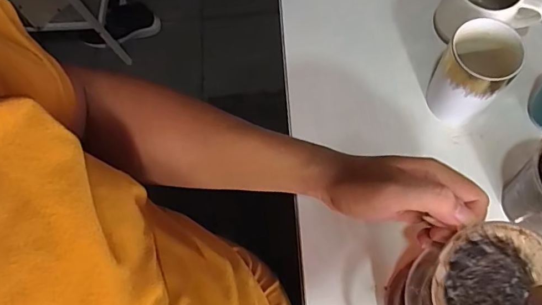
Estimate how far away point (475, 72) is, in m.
0.423
